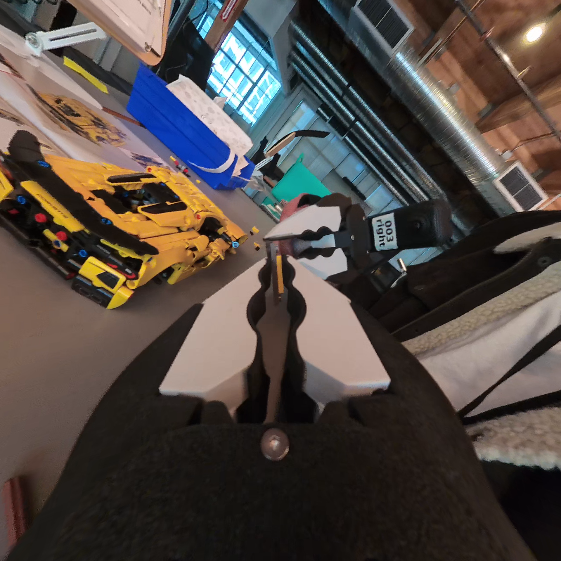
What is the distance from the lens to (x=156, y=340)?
0.257 feet

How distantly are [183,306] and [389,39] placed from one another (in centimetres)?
392.3

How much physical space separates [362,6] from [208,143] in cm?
357.2

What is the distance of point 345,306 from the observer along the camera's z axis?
0.094 metres

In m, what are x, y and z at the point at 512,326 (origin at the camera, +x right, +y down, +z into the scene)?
(0.267, 0.053, 0.271)

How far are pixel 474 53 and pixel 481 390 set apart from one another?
4.463 metres

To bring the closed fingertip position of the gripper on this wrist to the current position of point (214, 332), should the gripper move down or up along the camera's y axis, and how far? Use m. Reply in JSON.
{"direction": "down", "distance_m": 0.032}

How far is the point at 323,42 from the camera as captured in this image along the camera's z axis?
15.334 feet

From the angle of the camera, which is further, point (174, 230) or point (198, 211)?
point (198, 211)

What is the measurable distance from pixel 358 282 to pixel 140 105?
2.051 feet

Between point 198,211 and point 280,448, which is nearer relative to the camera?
point 280,448

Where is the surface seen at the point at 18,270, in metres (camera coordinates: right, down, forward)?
(-0.160, -0.006, 0.144)

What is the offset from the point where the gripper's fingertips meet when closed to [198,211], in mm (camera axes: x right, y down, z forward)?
(-81, -54, 80)

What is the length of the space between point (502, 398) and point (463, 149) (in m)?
4.026

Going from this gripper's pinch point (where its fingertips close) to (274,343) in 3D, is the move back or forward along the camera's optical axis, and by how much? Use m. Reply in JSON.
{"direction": "forward", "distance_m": 0.136}

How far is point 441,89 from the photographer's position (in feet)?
9.394

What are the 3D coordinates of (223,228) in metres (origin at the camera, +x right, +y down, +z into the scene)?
(-0.076, -0.068, 0.311)

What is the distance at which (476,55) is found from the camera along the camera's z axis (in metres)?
2.890

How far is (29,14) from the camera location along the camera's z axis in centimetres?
273.6

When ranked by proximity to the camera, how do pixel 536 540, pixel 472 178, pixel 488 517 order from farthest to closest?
pixel 472 178, pixel 536 540, pixel 488 517

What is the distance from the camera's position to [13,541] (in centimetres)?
7.8

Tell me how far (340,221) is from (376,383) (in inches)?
7.80

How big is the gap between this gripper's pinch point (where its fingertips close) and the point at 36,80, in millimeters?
398

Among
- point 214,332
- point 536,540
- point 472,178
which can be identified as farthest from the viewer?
point 472,178

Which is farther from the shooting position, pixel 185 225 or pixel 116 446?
pixel 185 225

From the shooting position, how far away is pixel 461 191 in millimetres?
4678

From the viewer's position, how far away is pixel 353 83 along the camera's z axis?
4.661 meters
